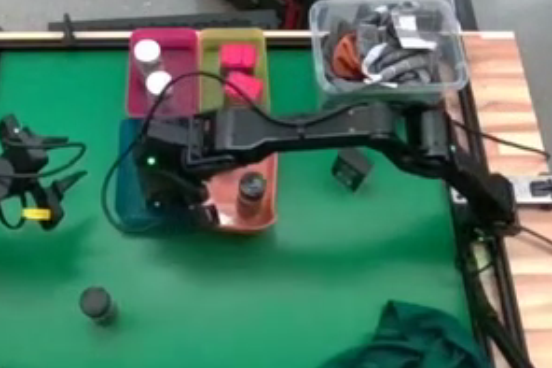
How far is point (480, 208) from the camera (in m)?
0.895
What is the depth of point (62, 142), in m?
0.942
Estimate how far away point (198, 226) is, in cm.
88.1
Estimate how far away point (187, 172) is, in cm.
84.7
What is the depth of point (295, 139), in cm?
72.8
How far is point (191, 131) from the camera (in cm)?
79.1
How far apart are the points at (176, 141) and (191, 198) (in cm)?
15.4
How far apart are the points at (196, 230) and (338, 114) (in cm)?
28.8
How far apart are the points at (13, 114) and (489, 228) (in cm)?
75.3
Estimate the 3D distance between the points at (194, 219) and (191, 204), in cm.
3.3
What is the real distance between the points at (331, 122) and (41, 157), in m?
0.397
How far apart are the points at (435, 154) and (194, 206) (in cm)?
35.4
